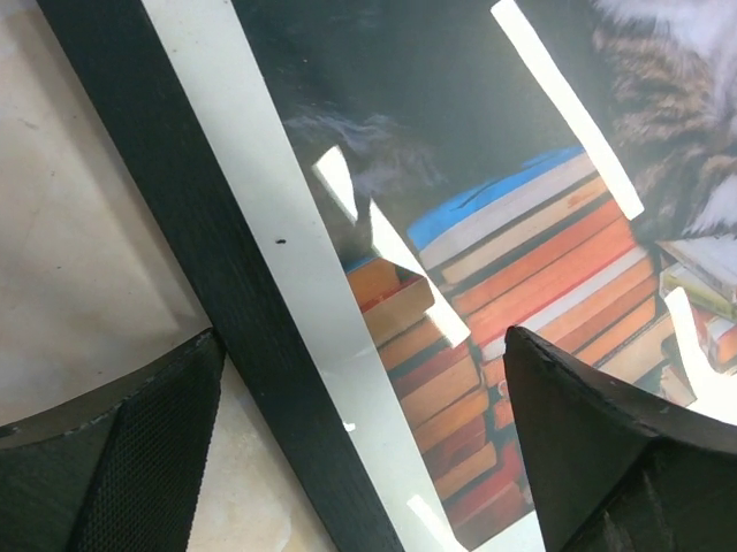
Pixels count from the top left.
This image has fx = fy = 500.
The camera is separated from the bare bench seen at column 8, row 207 by 4.7 inches.
The spot at column 136, row 312 appears at a camera distance of 5.5 inches.
The distance from the camera to the spot at column 314, row 390 is 6.5 inches.
Checking the spot at column 211, row 69 against the spot at column 580, row 214, the farther from the camera turns out to be the spot at column 580, row 214.
The spot at column 340, row 132 sits 5.9 inches from the camera.
The spot at column 576, row 85 has a depth from the camera of 6.7 inches.
Looking through the camera, the spot at column 267, row 84 is about 5.5 inches away.
